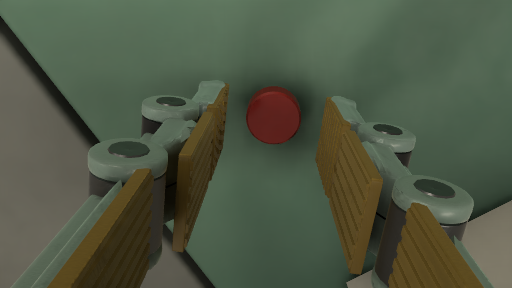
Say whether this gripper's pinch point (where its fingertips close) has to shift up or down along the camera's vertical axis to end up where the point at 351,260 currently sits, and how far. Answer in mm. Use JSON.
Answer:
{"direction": "down", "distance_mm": 37}

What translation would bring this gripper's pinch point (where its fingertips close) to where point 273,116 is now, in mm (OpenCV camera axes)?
(1, -12, 29)

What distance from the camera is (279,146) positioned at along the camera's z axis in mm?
248

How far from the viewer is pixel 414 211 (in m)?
0.12

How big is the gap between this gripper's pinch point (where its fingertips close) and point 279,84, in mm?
46

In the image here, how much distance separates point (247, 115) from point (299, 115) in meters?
0.03

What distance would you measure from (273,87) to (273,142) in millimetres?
27

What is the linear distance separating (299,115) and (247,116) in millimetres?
25

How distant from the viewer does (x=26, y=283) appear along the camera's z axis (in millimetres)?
87

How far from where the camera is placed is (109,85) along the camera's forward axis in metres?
0.24

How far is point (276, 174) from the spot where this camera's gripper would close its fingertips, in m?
0.06

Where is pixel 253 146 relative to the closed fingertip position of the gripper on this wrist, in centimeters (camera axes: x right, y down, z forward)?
(-0.9, 0.3, 4.8)

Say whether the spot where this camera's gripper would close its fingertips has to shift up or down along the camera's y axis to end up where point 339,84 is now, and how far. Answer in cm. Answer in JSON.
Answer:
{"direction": "up", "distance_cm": 2.8}

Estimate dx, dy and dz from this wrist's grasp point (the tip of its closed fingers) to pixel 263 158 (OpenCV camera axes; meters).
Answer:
(-0.003, 0.010, 0.051)

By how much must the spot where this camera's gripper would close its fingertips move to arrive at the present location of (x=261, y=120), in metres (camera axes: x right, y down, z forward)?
(-0.005, -0.010, 0.030)

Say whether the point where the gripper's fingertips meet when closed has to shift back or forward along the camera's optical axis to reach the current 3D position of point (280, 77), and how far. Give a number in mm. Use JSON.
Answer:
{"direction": "forward", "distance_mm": 35}

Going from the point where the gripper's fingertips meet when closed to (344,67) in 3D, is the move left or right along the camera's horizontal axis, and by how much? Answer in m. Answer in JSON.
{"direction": "right", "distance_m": 0.036}

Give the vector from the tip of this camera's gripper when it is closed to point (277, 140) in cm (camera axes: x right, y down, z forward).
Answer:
(0.3, 0.0, 3.4)

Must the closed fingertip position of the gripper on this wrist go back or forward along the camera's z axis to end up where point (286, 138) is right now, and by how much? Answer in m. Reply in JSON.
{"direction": "forward", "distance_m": 0.033}

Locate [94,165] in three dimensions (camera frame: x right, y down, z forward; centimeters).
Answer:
(-4.1, 0.5, 12.0)
